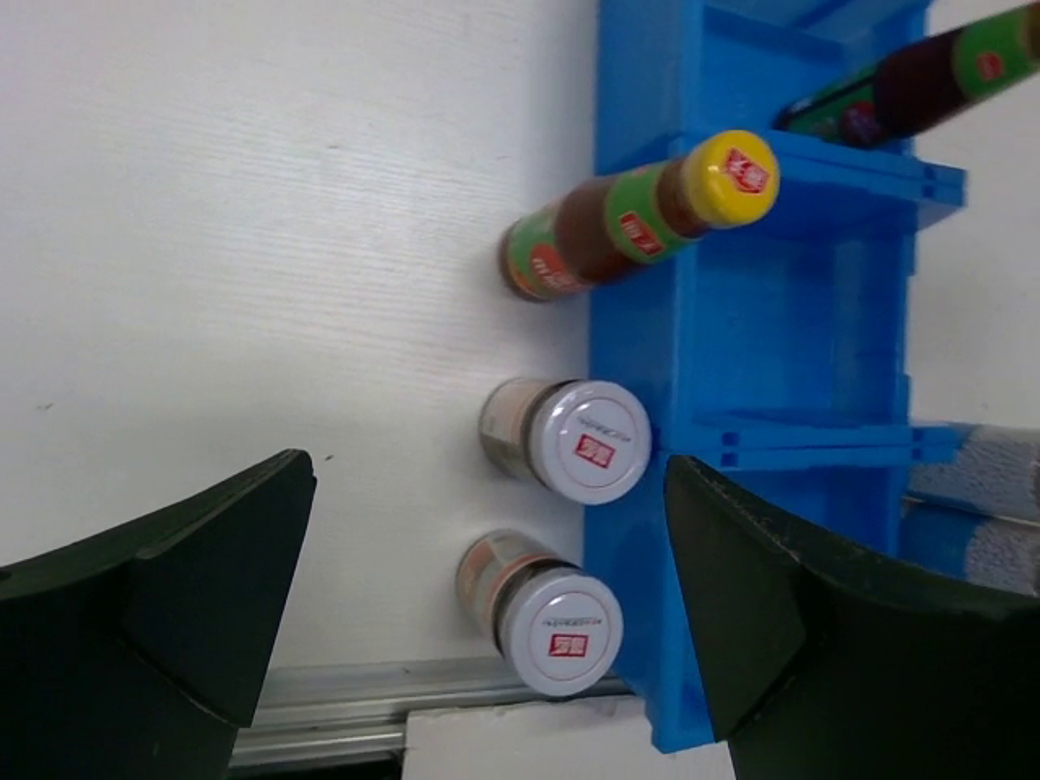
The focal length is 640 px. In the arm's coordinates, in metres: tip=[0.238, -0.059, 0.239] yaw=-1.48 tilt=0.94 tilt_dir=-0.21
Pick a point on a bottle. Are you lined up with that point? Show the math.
Bottle: at (626, 220)
Going straight down, the gripper lands at: (350, 423)
Offset right in the image ≈ 0.093 m
Offset up in the image ≈ 0.089 m
Image right, in the arm's axes = (cos(yaw), sin(yaw)) = (cos(-1.48), sin(-1.48)) = (0.091, -0.996)
Image up, in the arm's axes = (-sin(yaw), cos(yaw)) = (0.996, 0.091)
Move = offset right × image right + offset up × image up = 0.093 × (0.091, -0.996) + 0.089 × (0.996, 0.091) = (0.097, -0.085) m
New position = tip + move = (0.238, -0.059) + (0.097, -0.085) = (0.335, -0.144) m
Length of the move = √(0.097² + (-0.085)²) = 0.129 m
Lined up (within 0.02 m)? 0.129 ≥ 0.02, so no
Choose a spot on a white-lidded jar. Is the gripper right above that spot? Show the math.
White-lidded jar: at (576, 434)
Going straight down, the gripper lands at: (350, 423)
Offset right in the image ≈ 0.094 m
Offset up in the image ≈ -0.003 m
Image right, in the arm's axes = (cos(yaw), sin(yaw)) = (cos(-1.48), sin(-1.48)) = (0.091, -0.996)
Image up, in the arm's axes = (-sin(yaw), cos(yaw)) = (0.996, 0.091)
Move = offset right × image right + offset up × image up = 0.094 × (0.091, -0.996) + (-0.003) × (0.996, 0.091) = (0.006, -0.094) m
New position = tip + move = (0.238, -0.059) + (0.006, -0.094) = (0.244, -0.153) m
Length of the move = √(0.006² + (-0.094)²) = 0.094 m
Lined up (within 0.02 m)? 0.094 ≥ 0.02, so no
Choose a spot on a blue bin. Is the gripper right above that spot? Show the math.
Blue bin: at (756, 345)
Going straight down, the gripper lands at: (350, 423)
Offset right in the image ≈ 0.285 m
Offset up in the image ≈ 0.051 m
Image right, in the arm's axes = (cos(yaw), sin(yaw)) = (cos(-1.48), sin(-1.48)) = (0.091, -0.996)
Image up, in the arm's axes = (-sin(yaw), cos(yaw)) = (0.996, 0.091)
Move = offset right × image right + offset up × image up = 0.285 × (0.091, -0.996) + 0.051 × (0.996, 0.091) = (0.077, -0.279) m
New position = tip + move = (0.238, -0.059) + (0.077, -0.279) = (0.315, -0.338) m
Length of the move = √(0.077² + (-0.279)²) = 0.289 m
Lined up (within 0.02 m)? 0.289 ≥ 0.02, so no
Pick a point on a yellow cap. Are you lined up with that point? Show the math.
Yellow cap: at (732, 174)
Going straight down, the gripper lands at: (350, 423)
Offset right in the image ≈ 0.103 m
Offset up in the image ≈ 0.093 m
Image right, in the arm's axes = (cos(yaw), sin(yaw)) = (cos(-1.48), sin(-1.48)) = (0.091, -0.996)
Image up, in the arm's axes = (-sin(yaw), cos(yaw)) = (0.996, 0.091)
Move = offset right × image right + offset up × image up = 0.103 × (0.091, -0.996) + 0.093 × (0.996, 0.091) = (0.102, -0.094) m
New position = tip + move = (0.238, -0.059) + (0.102, -0.094) = (0.340, -0.153) m
Length of the move = √(0.102² + (-0.094)²) = 0.139 m
Lined up (within 0.02 m)? 0.139 ≥ 0.02, so no
